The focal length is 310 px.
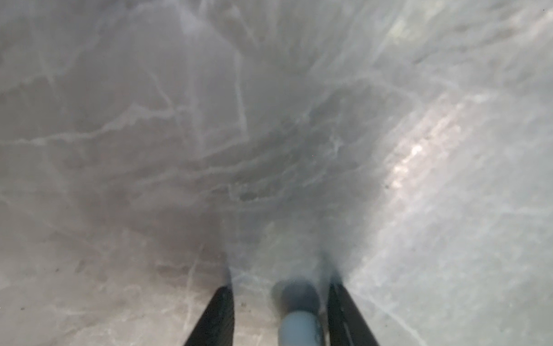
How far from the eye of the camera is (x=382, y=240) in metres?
0.089

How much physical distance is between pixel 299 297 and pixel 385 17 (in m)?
0.080

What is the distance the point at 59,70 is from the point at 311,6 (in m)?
0.061

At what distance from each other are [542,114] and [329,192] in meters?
0.051

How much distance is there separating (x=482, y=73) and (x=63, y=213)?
11.6 centimetres

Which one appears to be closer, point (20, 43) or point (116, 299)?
point (20, 43)

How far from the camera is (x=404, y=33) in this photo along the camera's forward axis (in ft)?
0.199

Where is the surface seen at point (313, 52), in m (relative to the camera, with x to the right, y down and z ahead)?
(0.008, -0.025, 0.064)

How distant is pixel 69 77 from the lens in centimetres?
7.2

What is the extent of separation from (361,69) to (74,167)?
0.259 feet

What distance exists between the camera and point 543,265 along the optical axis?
89 mm

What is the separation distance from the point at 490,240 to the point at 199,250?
8.2 centimetres

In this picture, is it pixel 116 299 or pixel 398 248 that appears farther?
pixel 116 299

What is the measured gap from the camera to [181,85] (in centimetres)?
7.1

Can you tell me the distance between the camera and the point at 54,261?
0.341ft

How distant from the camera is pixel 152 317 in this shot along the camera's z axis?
0.113 meters

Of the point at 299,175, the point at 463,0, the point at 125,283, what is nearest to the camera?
the point at 463,0

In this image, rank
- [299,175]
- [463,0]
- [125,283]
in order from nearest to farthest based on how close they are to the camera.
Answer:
[463,0] → [299,175] → [125,283]

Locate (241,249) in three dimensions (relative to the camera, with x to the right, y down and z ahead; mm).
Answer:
(-10, 20, 94)

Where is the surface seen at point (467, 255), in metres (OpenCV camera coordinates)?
(0.053, 0.021, 0.089)

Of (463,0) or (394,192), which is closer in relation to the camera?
(463,0)

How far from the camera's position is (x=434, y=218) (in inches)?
3.29

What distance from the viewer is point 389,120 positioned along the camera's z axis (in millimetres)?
71
